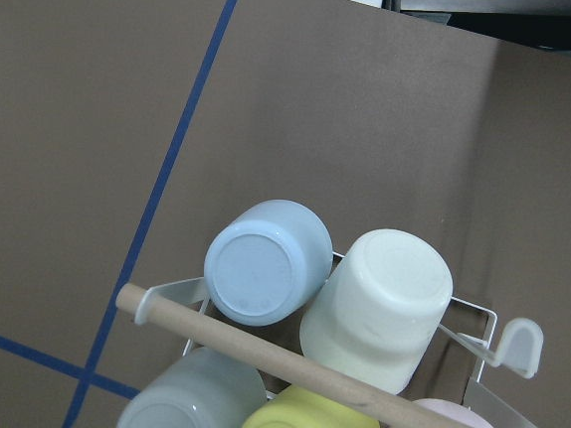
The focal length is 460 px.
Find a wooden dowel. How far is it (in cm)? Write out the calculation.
Location: (290, 367)
Edge pixels: (298, 385), (309, 360)
Span in the image = √((309 − 298)² + (385 − 360)²) = 27 px
Real span ≈ 1.3 cm
Depth = focal length × real span ÷ span in the image = 460 × 1.3 ÷ 27 = 22.1 cm
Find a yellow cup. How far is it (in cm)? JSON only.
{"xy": [297, 407], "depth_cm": 24.2}
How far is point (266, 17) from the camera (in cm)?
44.0
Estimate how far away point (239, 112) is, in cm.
42.6
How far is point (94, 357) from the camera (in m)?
0.398
